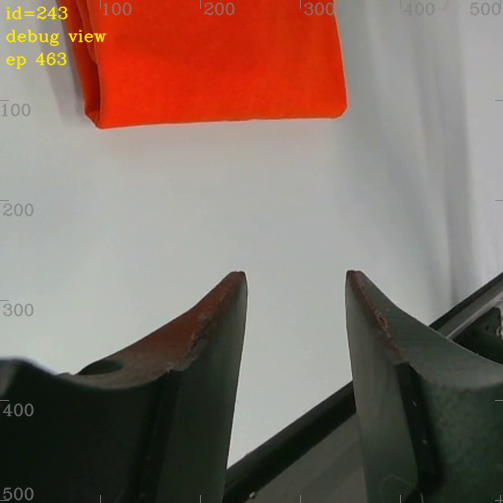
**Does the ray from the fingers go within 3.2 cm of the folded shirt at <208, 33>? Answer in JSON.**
{"value": false}

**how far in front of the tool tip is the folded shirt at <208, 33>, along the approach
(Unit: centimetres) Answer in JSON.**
{"value_cm": 21.9}

